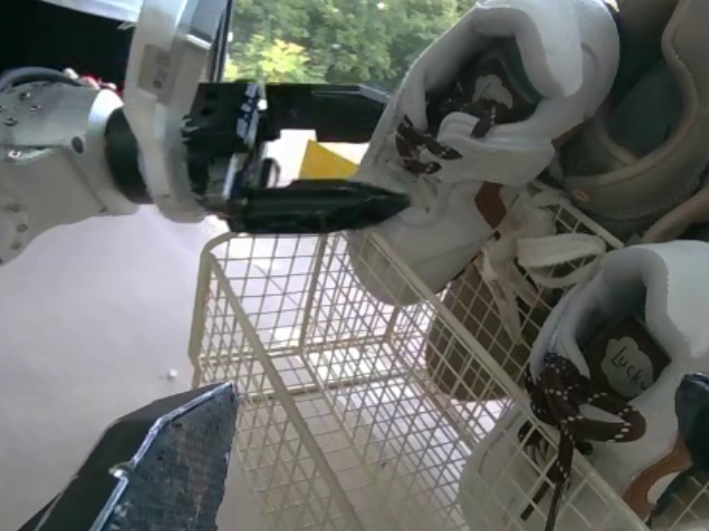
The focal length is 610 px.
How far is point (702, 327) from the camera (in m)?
0.168
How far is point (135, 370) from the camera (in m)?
0.354
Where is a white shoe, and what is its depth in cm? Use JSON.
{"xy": [474, 123], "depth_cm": 23.2}
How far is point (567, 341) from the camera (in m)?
0.203
